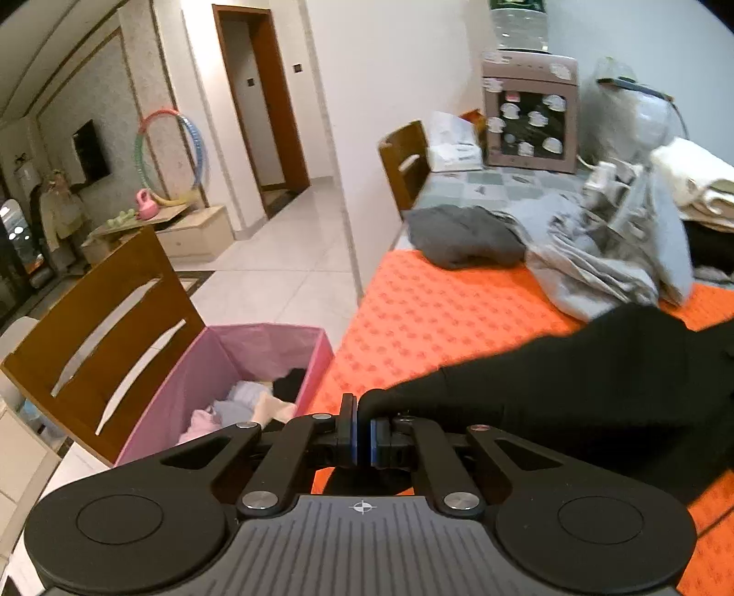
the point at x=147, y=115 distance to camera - 2.157 meters
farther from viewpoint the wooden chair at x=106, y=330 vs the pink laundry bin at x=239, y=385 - The pink laundry bin
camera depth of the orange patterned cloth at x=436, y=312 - 0.424 meters
